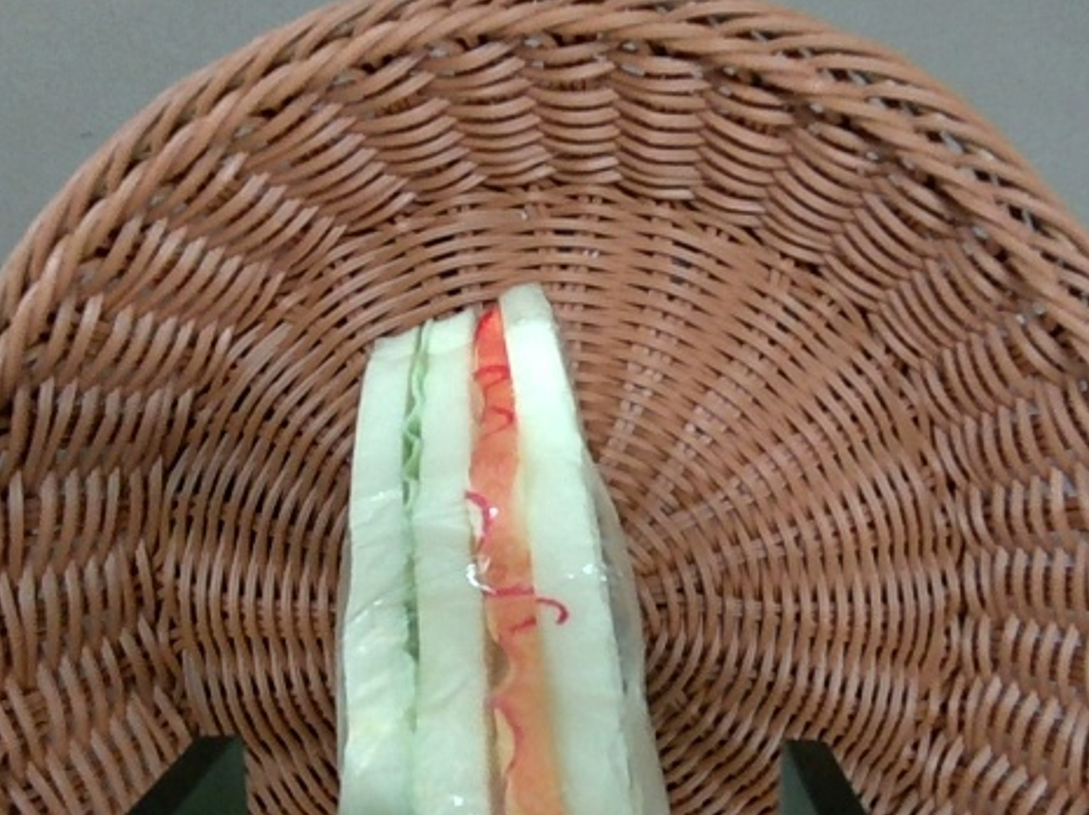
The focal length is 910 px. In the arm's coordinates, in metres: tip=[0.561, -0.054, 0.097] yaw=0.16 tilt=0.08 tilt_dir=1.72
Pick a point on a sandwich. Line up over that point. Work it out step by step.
Sandwich: at (502, 687)
Going straight down, the gripper lands at: (519, 755)
Error right in the picture ≈ -0.003 m
Error up in the picture ≈ 0.015 m
Picture right, in the arm's axes = (cos(yaw), sin(yaw)) = (cos(0.16), sin(0.16)) = (0.987, 0.159)
Picture up, in the arm's axes = (-sin(yaw), cos(yaw)) = (-0.159, 0.987)
Move = error right * picture right + error up * picture up = -0.003 * (0.987, 0.159) + 0.015 * (-0.159, 0.987) = (-0.005, 0.014) m
Goal = tip + move = (0.561, -0.054) + (-0.005, 0.014) = (0.556, -0.040) m
Length of the move = sqrt((-0.005)^2 + 0.014^2) = 0.015 m
Lined up to begin with (within 0.02 m)? 0.015 < 0.02, so yes
